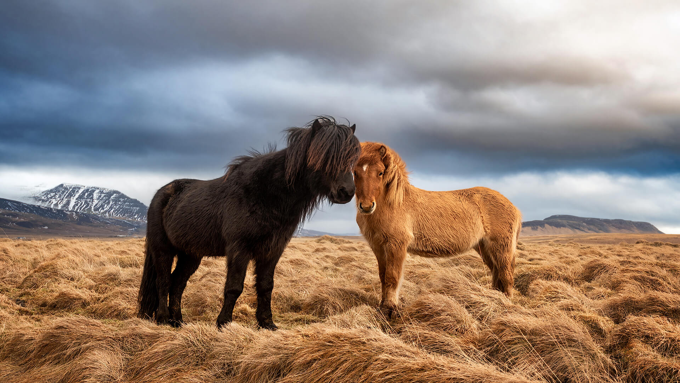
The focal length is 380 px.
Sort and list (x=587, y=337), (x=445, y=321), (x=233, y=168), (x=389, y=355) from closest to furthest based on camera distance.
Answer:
1. (x=389, y=355)
2. (x=587, y=337)
3. (x=445, y=321)
4. (x=233, y=168)

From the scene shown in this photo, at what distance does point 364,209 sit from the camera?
15.2 ft

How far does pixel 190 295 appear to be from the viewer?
684 cm

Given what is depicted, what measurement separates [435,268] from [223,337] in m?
6.55

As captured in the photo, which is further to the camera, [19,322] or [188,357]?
[19,322]

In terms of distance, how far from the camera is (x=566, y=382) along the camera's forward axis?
117 inches

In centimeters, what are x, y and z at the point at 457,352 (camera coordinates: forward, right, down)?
(318, 97, 133)

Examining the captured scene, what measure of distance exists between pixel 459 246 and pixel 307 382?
144 inches

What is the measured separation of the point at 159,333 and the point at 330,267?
6.93m

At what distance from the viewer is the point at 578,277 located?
8.55 metres

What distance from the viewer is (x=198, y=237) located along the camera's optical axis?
4773 mm

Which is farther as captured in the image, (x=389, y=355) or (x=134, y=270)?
(x=134, y=270)

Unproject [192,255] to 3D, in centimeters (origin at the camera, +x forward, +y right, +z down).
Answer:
(557, -213, 93)

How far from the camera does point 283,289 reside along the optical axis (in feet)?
23.0

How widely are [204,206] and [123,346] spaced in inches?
68.3

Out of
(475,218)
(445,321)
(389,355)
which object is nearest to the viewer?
(389,355)

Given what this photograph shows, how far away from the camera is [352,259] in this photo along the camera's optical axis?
476 inches

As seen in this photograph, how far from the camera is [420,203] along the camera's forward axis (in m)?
5.84

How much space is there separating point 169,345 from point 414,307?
281cm

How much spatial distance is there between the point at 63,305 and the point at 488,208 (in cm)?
740

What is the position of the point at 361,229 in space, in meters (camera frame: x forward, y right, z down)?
(5.67, 0.32, 0.57)

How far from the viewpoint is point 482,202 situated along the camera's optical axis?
6309mm

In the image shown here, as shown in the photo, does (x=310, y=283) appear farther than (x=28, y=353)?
Yes
